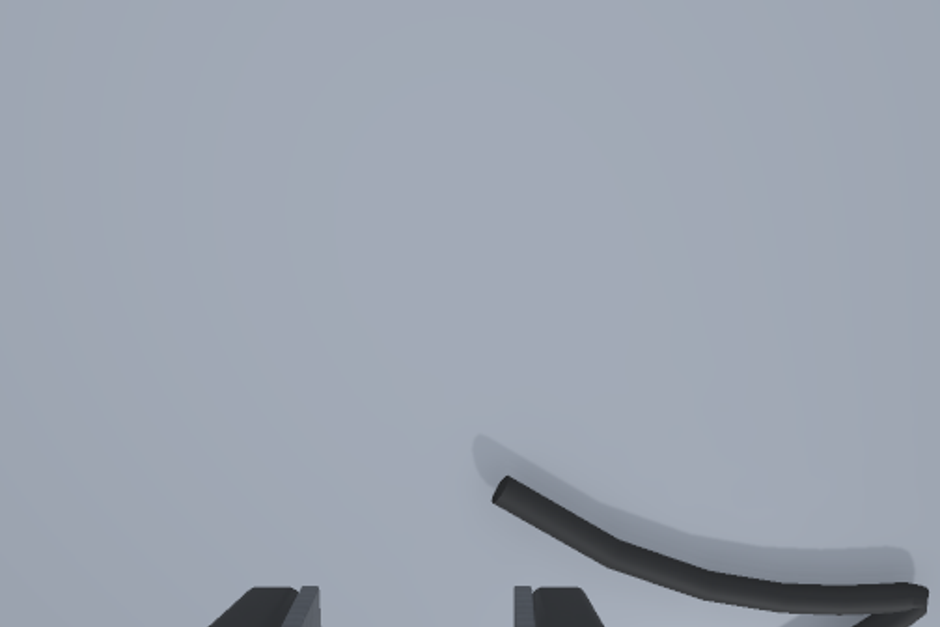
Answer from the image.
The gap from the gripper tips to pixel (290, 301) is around 6.6 cm.
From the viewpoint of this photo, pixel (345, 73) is 14.6 cm away.
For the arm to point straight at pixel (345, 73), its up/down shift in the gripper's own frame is 7.2 cm up.
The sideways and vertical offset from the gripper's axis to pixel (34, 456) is 7.2 cm left and 0.9 cm up.
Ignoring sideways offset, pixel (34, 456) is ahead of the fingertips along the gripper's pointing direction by 4.9 cm.
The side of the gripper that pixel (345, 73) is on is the left.
